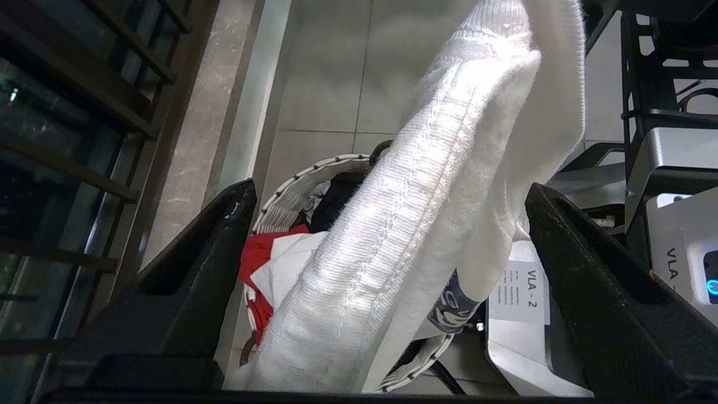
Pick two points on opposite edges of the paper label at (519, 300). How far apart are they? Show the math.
True size ≈ 9.6 cm
Edge pixels: (518, 321), (522, 262)
Size in pixels = sqrt((522 - 518)^2 + (321 - 262)^2) = 59 px
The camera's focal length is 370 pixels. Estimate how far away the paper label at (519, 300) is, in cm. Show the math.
Depth = focal length * true size / size in pixels = 370 * 9.6 / 59 = 60.2 cm
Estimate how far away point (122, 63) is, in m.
0.666
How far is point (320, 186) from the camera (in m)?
0.667
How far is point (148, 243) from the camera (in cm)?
68.9
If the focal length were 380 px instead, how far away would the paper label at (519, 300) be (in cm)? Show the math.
Depth = focal length * true size / size in pixels = 380 * 9.6 / 59 = 61.8 cm
